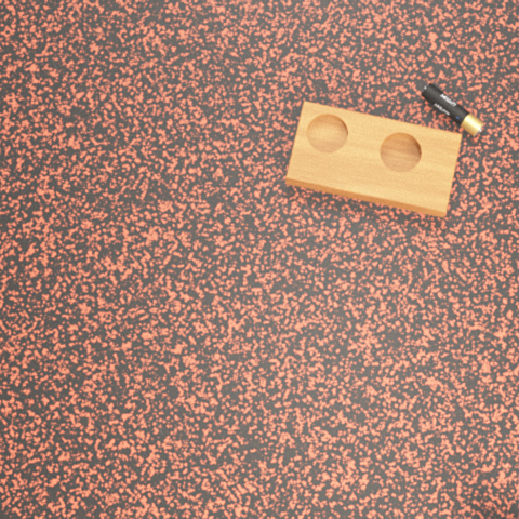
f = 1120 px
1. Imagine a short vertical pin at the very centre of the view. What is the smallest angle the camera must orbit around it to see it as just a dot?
13°.
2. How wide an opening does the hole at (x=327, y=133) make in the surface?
3 cm.
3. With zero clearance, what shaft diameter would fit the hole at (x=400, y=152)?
3 cm.
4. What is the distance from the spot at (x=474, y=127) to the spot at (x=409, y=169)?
5 cm.
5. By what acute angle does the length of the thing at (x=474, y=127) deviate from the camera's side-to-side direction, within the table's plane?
40°.
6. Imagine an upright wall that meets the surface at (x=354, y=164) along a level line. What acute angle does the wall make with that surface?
90°.
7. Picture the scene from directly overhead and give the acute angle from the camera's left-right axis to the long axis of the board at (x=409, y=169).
13°.
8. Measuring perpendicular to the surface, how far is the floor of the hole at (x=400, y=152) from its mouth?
1 cm.
